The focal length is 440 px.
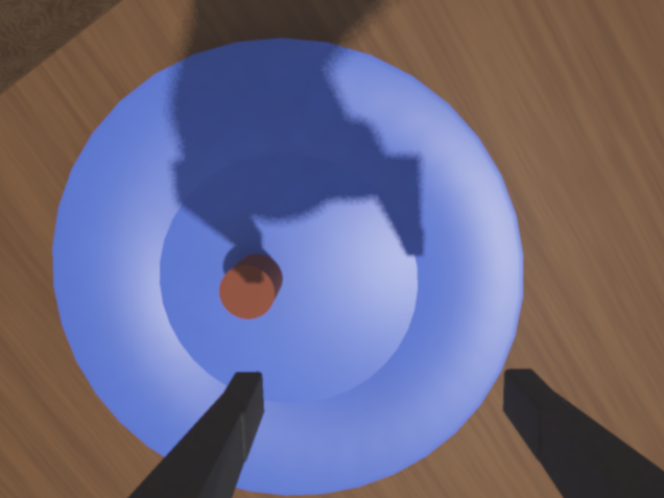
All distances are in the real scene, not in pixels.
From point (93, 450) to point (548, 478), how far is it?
300 millimetres

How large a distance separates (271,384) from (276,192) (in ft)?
0.392

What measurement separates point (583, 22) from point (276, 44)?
0.528 feet

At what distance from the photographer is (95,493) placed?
29.8cm

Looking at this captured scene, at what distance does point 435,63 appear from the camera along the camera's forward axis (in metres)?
0.235

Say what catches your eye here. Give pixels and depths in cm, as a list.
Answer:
- cylinder (251, 286): 22.9 cm
- plate (341, 234): 25.2 cm

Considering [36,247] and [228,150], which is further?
[36,247]

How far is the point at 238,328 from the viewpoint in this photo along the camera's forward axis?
266mm

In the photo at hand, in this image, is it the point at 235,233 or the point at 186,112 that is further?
the point at 235,233

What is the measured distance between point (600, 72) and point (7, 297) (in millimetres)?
369

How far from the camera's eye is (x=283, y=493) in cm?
27.4

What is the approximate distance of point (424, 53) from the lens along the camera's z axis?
0.235 m

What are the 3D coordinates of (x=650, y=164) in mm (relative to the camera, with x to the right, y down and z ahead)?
(177, -47, 242)

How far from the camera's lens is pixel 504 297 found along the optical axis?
0.802 feet

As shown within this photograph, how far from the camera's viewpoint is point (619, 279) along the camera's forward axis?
0.256 meters

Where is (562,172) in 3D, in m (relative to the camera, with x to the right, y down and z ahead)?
(0.129, -0.043, 0.245)

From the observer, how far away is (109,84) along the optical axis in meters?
0.243
